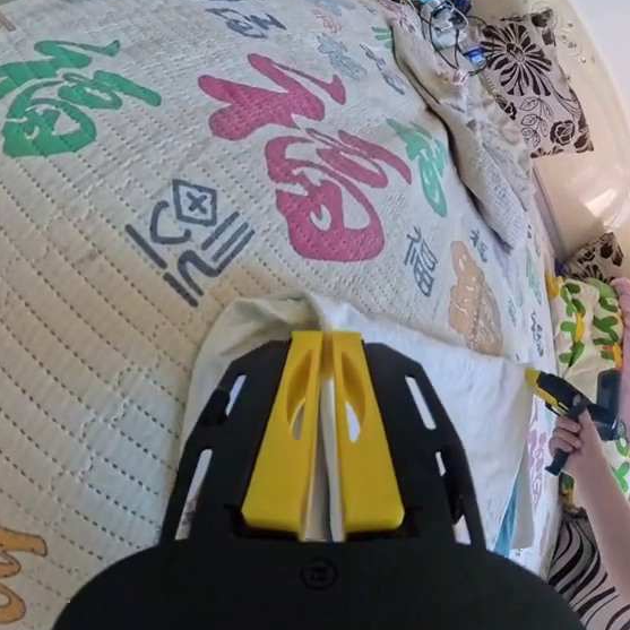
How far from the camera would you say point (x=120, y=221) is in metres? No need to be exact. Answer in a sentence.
I'd estimate 0.13 m.
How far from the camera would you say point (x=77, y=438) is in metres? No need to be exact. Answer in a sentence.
I'd estimate 0.10 m.
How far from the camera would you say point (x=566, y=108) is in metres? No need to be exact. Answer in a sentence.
I'd estimate 0.74 m.
